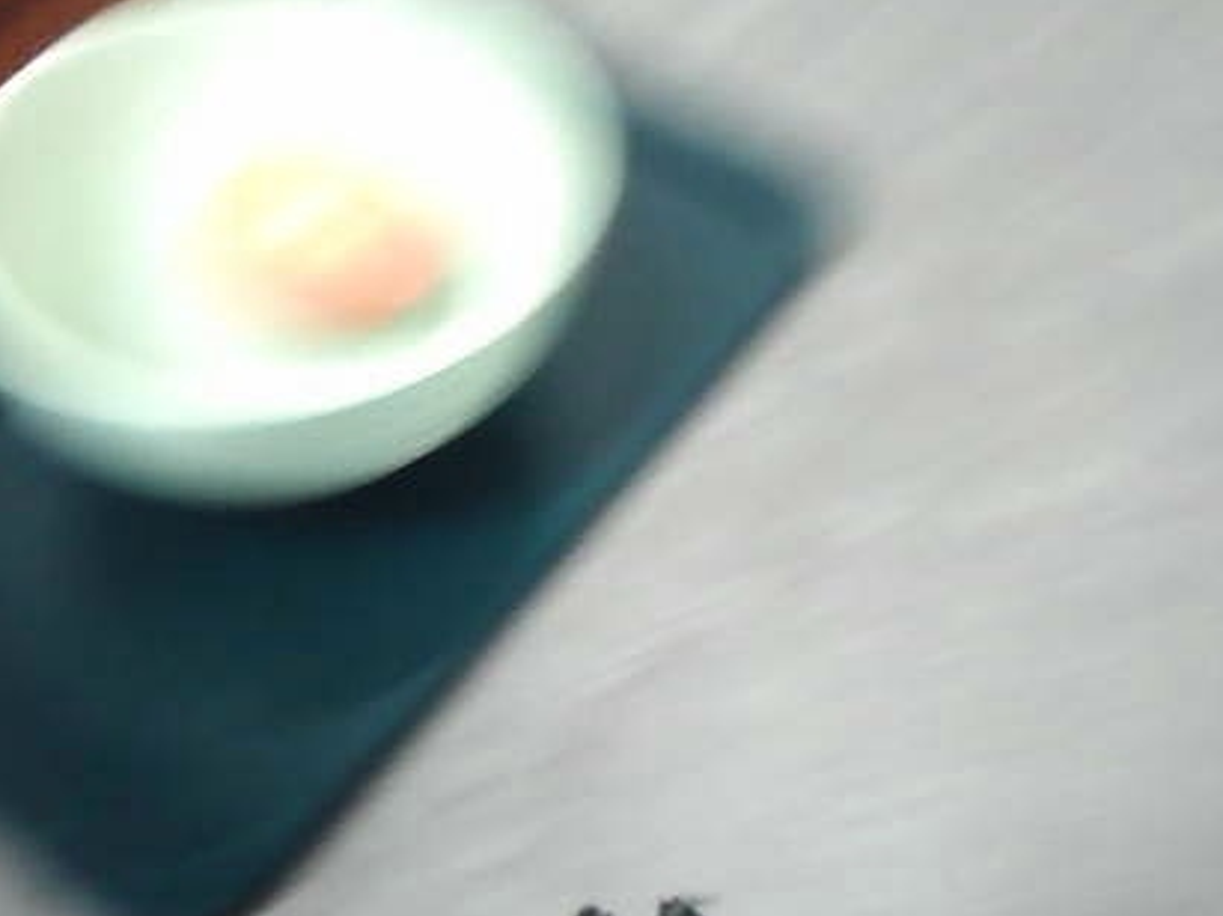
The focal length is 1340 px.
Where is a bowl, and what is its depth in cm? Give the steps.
Location: (55, 212)
Edge pixels: (111, 13), (462, 429)
Size in pixels = √((462 - 111)² + (429 - 13)²) = 544 px
Physical size ≈ 12.7 cm
Depth = focal length · physical size / size in pixels = 1340 · 12.7 / 544 = 31.3 cm
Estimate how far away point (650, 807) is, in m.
0.278
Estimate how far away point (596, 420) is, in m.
0.326
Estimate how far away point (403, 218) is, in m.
0.337
